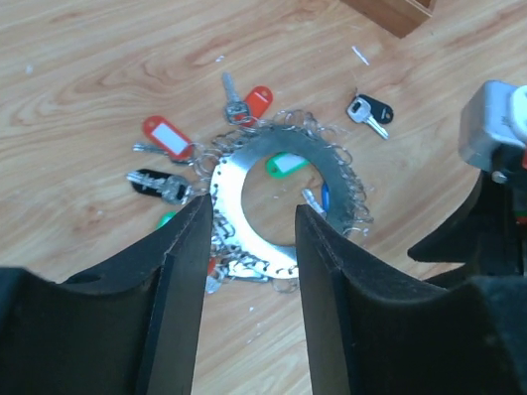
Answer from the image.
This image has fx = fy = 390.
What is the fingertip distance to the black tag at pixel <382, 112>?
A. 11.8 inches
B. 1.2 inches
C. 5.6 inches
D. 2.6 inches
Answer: A
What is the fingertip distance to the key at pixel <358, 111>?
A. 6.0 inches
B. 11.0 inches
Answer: B
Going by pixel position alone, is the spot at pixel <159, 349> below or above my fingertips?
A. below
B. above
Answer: A
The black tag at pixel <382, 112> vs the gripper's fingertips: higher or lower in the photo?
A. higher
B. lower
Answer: A
